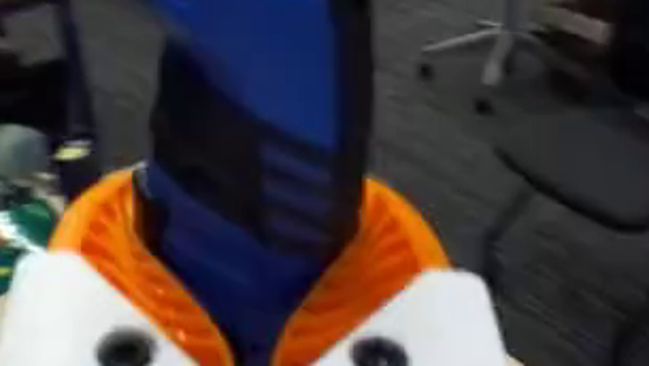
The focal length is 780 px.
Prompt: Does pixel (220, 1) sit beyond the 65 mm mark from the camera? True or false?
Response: True

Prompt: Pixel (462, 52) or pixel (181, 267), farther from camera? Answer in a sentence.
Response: The more distant is pixel (462, 52).

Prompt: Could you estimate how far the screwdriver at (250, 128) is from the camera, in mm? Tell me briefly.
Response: 149 mm from the camera.

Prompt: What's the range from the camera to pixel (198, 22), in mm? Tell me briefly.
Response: Roughly 142 mm from the viewpoint.

